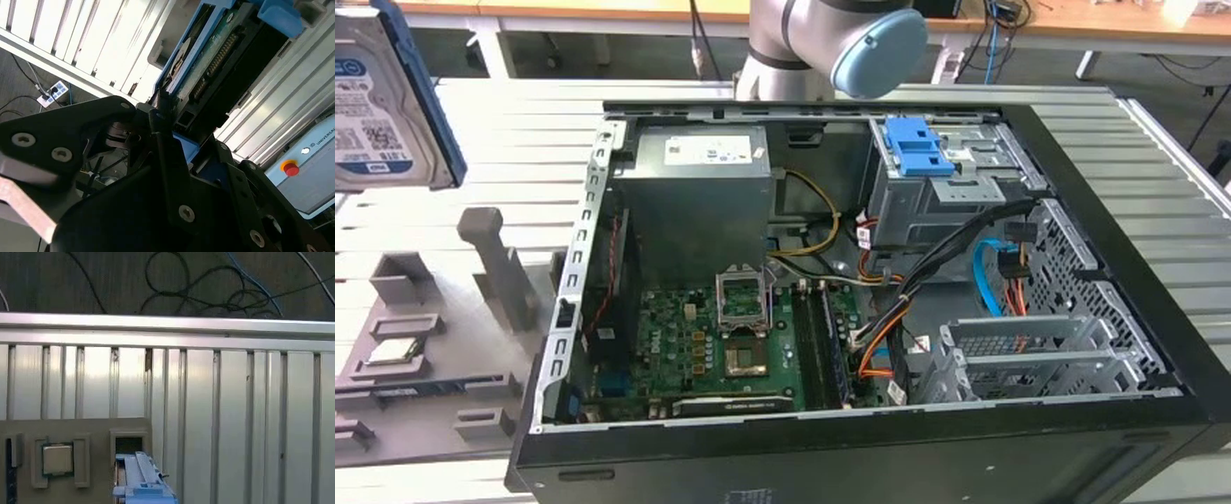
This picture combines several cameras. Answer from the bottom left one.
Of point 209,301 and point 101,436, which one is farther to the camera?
point 209,301

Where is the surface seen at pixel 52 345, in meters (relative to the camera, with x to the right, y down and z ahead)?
(-0.135, -0.038, 0.409)

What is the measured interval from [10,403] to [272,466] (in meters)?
0.317

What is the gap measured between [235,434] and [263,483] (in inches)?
2.60

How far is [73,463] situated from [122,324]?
16.9 centimetres

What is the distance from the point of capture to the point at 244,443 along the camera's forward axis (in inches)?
16.89

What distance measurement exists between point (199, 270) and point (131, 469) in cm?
122.8

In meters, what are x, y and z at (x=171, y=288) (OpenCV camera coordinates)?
(0.011, -0.318, 1.303)

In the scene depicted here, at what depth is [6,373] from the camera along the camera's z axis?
1.296ft

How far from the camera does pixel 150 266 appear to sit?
1298mm

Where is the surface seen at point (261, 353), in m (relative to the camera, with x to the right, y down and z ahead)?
(0.109, -0.028, 0.440)

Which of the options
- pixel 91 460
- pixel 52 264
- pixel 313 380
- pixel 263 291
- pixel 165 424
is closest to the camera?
pixel 91 460

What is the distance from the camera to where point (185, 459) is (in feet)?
1.368

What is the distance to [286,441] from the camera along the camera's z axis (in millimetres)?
438

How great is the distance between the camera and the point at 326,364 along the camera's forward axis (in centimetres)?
45.1

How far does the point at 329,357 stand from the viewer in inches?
17.81

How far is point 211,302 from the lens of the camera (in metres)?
1.321

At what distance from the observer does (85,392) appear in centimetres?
40.7

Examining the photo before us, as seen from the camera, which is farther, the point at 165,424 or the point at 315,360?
the point at 315,360

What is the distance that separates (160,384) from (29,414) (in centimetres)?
15.8

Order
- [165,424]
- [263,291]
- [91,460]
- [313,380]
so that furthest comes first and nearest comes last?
1. [263,291]
2. [313,380]
3. [165,424]
4. [91,460]

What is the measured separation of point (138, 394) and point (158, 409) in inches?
1.12

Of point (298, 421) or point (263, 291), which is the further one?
point (263, 291)
